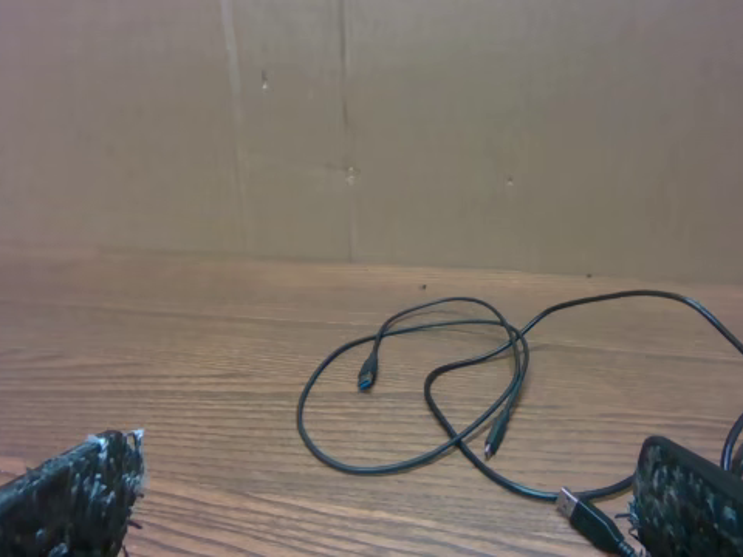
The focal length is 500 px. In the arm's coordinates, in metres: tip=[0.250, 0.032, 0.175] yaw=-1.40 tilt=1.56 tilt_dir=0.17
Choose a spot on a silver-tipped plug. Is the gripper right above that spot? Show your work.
Silver-tipped plug: pixel (584, 514)
Going straight down, the gripper lands: below the picture
Error right in the picture ≈ 0.108 m
Error up in the picture ≈ 0.134 m
Picture right, in the arm's axes = (cos(yaw), sin(yaw)) = (cos(-1.40), sin(-1.40)) = (0.170, -0.985)
Picture up, in the arm's axes = (-sin(yaw), cos(yaw)) = (0.985, 0.170)
Move = error right × picture right + error up × picture up = 0.108 × (0.170, -0.985) + 0.134 × (0.985, 0.170) = (0.150, -0.084) m
Target = tip + move = (0.250, 0.032) + (0.150, -0.084) = (0.400, -0.052) m
Length of the move = √(0.150² + (-0.084)²) = 0.172 m
Lined up (within 0.02 m)? 0.172 ≥ 0.02, so no
